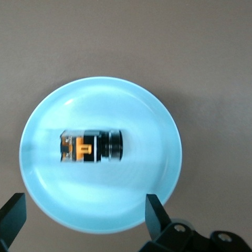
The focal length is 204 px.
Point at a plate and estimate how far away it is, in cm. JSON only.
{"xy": [149, 126], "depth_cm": 23.5}
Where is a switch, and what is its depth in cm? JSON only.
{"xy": [90, 146], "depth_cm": 21.3}
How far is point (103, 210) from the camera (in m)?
0.255
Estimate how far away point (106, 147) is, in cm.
21.8
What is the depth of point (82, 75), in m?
0.237
